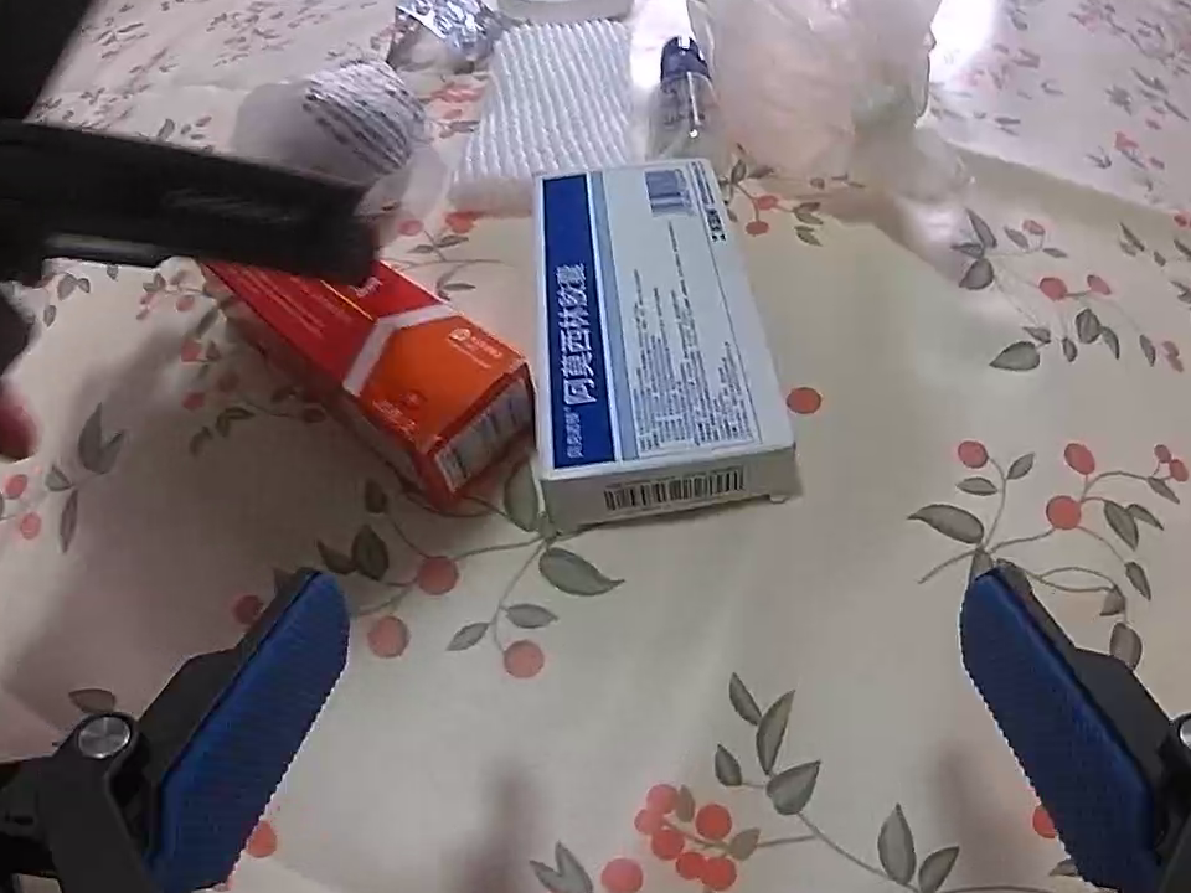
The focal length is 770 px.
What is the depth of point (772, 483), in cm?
20.0
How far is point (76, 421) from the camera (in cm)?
22.8
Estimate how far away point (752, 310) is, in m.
0.222
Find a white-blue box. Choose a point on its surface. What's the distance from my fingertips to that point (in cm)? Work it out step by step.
Where the fingertips would meet: at (653, 575), depth ~ 12.9 cm
White-blue box: at (660, 411), depth ~ 20.0 cm
Forward = object depth - fingertip depth = 20.0 - 12.9 = 7.1 cm
Right of the fingertips ~ 0.2 cm
Down from the fingertips ~ -2.4 cm
Straight-line distance = sqrt(forward**2 + right**2 + down**2) = sqrt(7.1**2 + 0.2**2 + (-2.4)**2) = 7.5 cm
